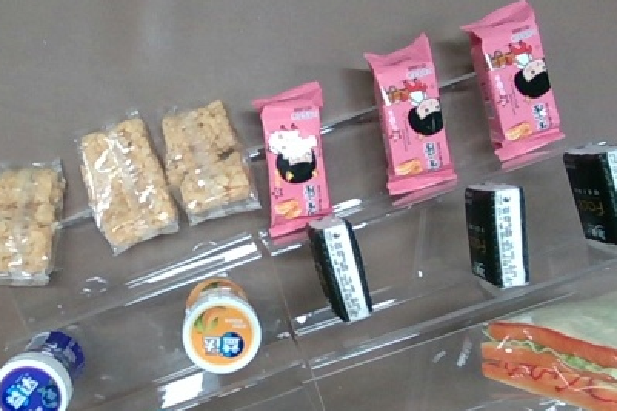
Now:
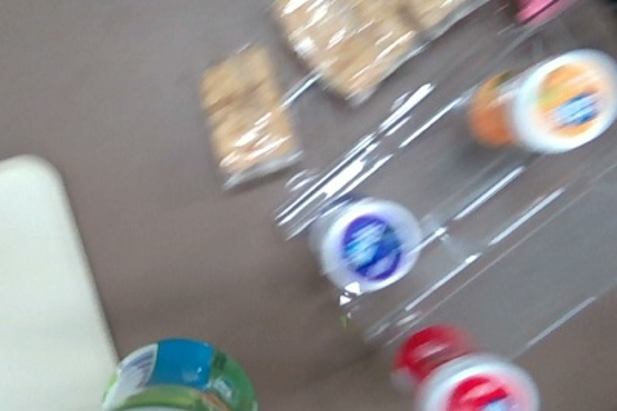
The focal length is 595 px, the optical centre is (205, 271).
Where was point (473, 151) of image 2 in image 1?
hidden
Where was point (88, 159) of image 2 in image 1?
out of view
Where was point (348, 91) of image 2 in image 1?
[110, 239]
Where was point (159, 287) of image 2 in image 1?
out of view
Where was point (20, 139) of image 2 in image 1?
out of view
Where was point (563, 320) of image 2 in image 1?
out of view
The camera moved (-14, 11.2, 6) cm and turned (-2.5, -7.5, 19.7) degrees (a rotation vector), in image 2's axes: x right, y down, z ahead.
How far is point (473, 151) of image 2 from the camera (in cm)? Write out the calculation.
Same point in image 1: hidden, so can't triangulate
Depth ~ 52.0 cm
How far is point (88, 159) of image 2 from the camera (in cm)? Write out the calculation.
Same point in image 1: out of view, so can't triangulate
Depth ~ 54.3 cm
